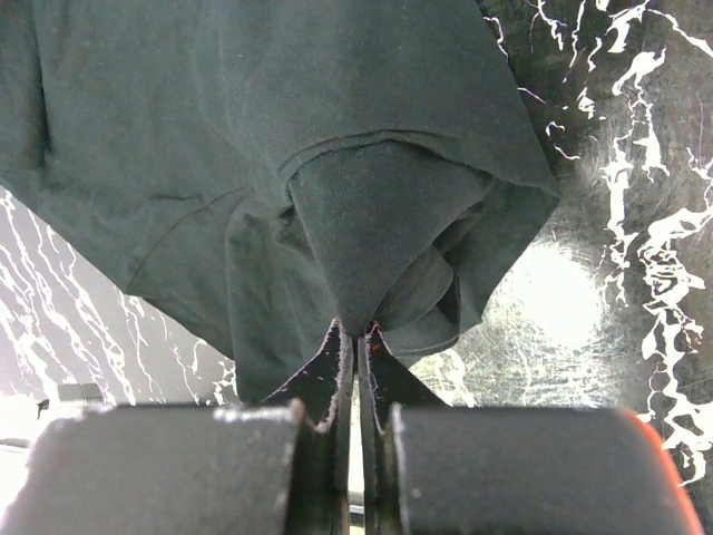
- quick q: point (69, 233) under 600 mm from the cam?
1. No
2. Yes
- 2
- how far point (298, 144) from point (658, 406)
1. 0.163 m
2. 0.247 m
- 2
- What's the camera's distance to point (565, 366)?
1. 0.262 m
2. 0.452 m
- 1
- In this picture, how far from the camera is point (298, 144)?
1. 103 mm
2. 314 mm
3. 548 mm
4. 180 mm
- 4
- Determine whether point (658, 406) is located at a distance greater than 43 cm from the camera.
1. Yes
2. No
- 2
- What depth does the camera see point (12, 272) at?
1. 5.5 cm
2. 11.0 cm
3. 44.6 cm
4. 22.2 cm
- 3
